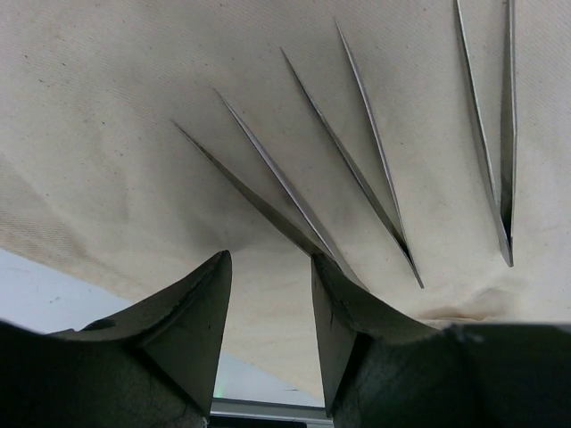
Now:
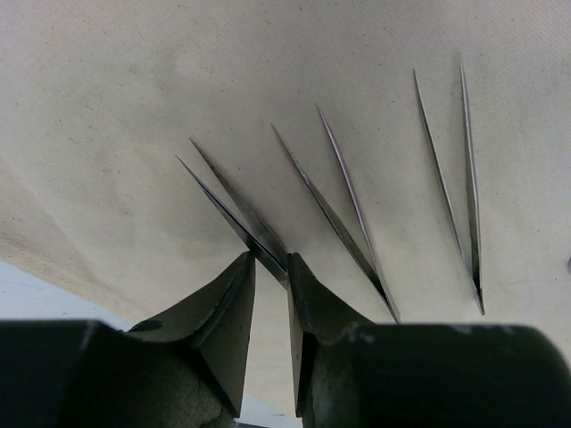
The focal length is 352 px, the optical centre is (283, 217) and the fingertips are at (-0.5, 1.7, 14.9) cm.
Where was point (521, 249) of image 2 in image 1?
[556, 190]
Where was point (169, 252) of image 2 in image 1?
[168, 219]
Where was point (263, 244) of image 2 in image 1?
[274, 205]
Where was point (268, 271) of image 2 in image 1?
[282, 234]
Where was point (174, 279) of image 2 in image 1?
[175, 250]
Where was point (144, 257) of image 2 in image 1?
[140, 226]
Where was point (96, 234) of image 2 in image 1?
[84, 202]
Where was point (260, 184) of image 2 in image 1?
[269, 129]
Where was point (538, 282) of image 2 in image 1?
[569, 227]
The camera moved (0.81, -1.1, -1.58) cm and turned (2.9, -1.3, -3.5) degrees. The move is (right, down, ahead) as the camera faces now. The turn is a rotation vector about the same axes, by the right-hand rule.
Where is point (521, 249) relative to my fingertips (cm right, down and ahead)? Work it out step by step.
Same point in image 1: (556, 190)
Lens distortion: small
Corrected for the turn = (556, 190) rotated by (-2.9, 1.3, 3.5) degrees = (569, 225)
Disparity in x = 569 - 521 = 48 px
Pixels from centre = 569 - 283 = 286 px
Depth = (focal length × move right - pixels from centre × move ahead) / disparity = (352 × 0.81 - 286 × (-1.58)) / 48 = (285.12 - (-451.88)) / 48 = 737 / 48 = 15.4 cm
Right of the camera ≈ 10.6 cm
Down from the camera ≈ 1.4 cm
Offset = (right, down, depth) - fingertips = (10.6, 1.4, 15.4) - (-0.5, 1.7, 14.9) = (11.1, -0.3, 0.5) cm
Between the fingers? no
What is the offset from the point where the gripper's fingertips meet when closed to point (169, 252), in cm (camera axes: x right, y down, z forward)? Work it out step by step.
Same point in image 1: (168, 219)
Lens distortion: small
Corrected for the turn = (168, 219) rotated by (-2.9, 1.3, 3.5) degrees = (176, 230)
Disparity in y = 230 - 252 = -22 px
Pixels from centre = 230 - 217 = 13 px
Depth = (focal length × move down - pixels from centre × move ahead) / disparity = (352 × (-1.1) - 13 × (-1.58)) / (-22) = (-387.2 - (-20.54)) / (-22) = -366.66 / (-22) = 16.7 cm
Right of the camera = (x - centre x) × depth / focal length = (169 - 283) × 16.7 / 352 = -5.4 cm
Down from the camera = (y - centre y) × depth / focal length = (252 - 217) × 16.7 / 352 = 1.7 cm
Offset = (right, down, depth) - fingertips = (-5.4, 1.7, 16.7) - (-0.5, 1.7, 14.9) = (-4.9, 0.0, 1.8) cm
Between the fingers? maybe
